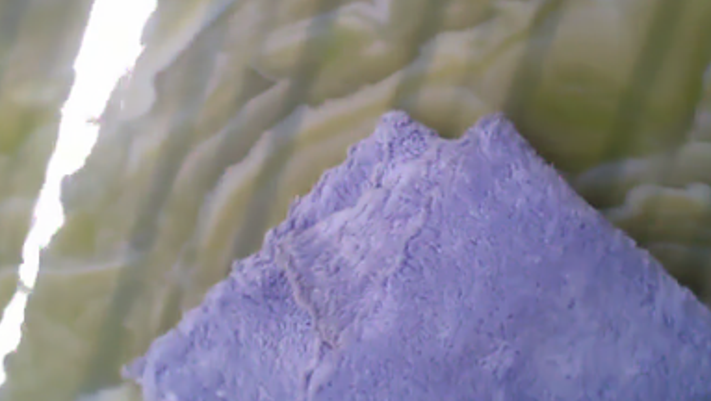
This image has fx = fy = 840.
### whats closer to the camera the point at (554, 325) or the point at (271, 95)
The point at (554, 325).

### depth from camera for the point at (572, 212)
I need it in inches.
10.9 inches.

### does the point at (266, 223) sit further than 29 inches away from the lens
Return a boolean.
False

### Would you say the point at (36, 0) is behind the point at (437, 242), depth-wise, from the camera's view? Return a boolean.
True

### Can you measure the point at (680, 143) to the point at (437, 242) in inches?
3.8 inches.

### Give me the range from the camera to the point at (680, 143). I need it in inches.
11.9 inches.

### Distance, the point at (271, 95) to the point at (572, 212) in inches?
4.9 inches.

